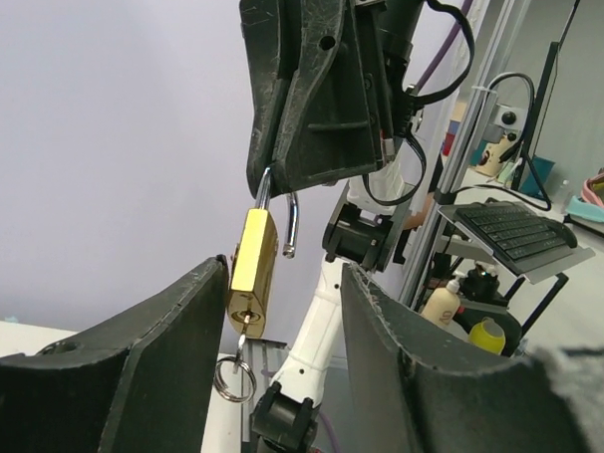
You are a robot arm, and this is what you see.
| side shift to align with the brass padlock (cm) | left 0.9 |
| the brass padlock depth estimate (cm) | 12.9 |
